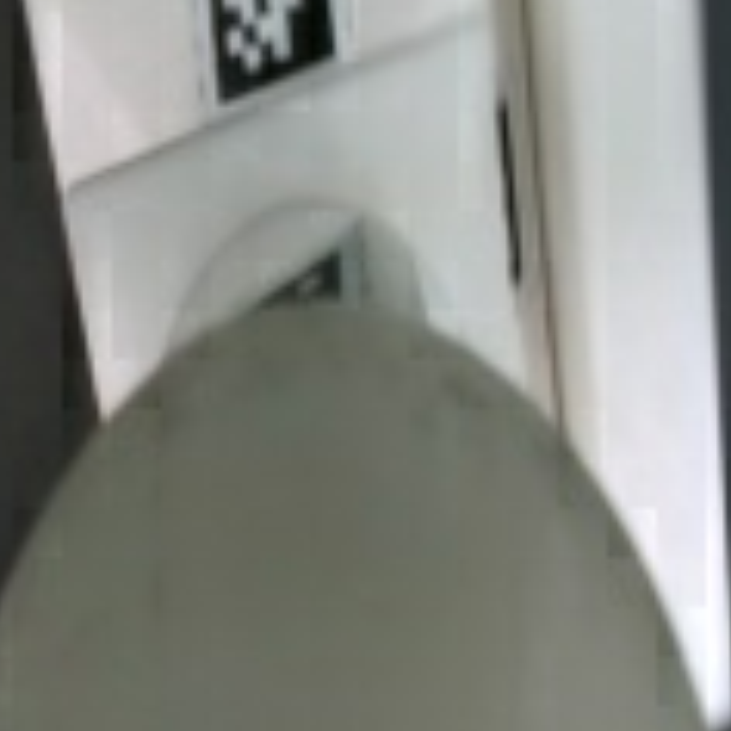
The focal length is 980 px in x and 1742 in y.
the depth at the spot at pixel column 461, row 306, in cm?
14
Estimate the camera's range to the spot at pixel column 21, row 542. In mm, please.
202
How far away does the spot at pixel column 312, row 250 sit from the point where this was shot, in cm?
14
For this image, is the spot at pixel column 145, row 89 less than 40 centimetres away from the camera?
Yes
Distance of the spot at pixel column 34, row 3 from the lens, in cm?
18
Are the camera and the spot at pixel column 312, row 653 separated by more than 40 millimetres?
Yes
